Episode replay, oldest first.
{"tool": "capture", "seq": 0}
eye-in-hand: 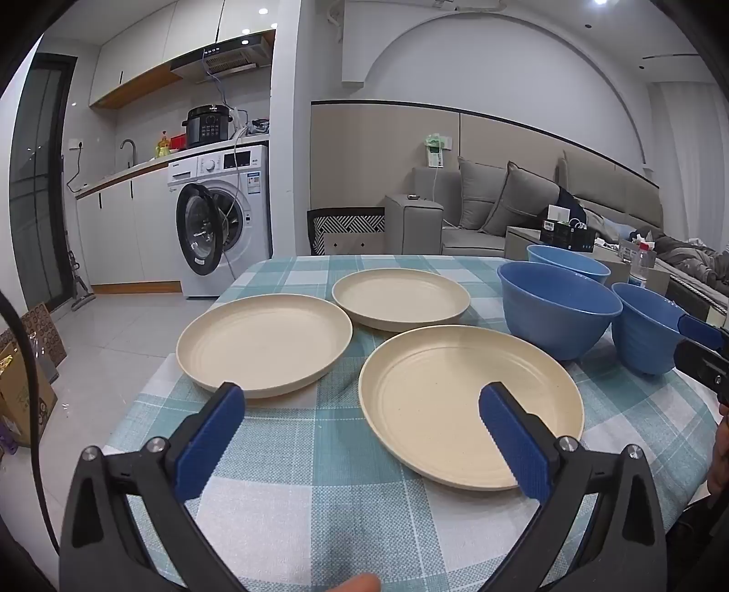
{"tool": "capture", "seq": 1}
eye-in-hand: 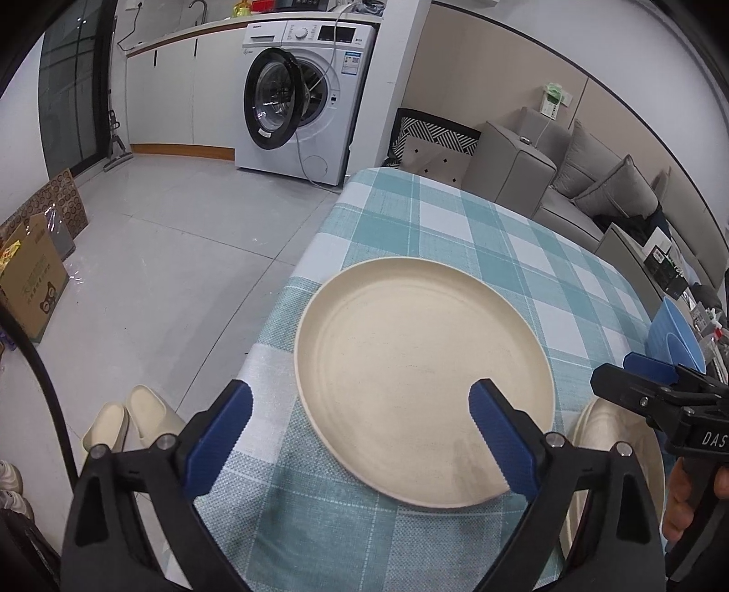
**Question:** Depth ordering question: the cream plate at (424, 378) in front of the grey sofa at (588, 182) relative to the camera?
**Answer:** yes

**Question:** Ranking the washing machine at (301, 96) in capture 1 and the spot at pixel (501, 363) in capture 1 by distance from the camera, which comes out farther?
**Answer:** washing machine at (301, 96) in capture 1

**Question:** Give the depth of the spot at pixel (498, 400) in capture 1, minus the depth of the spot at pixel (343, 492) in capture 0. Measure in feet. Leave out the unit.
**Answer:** -0.2

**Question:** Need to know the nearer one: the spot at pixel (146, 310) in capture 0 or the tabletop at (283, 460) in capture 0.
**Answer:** tabletop at (283, 460) in capture 0

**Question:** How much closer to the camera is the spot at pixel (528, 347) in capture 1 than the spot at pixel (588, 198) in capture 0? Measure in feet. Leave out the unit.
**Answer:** 4.6

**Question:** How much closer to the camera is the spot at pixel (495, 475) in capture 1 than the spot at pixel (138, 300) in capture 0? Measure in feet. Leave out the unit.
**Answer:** 4.4

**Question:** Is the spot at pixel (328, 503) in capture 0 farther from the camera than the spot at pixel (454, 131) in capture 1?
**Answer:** no

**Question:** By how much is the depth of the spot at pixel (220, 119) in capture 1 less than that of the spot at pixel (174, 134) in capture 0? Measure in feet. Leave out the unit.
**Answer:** 1.2

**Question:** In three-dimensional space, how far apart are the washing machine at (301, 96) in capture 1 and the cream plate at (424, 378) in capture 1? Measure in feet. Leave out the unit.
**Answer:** 3.5

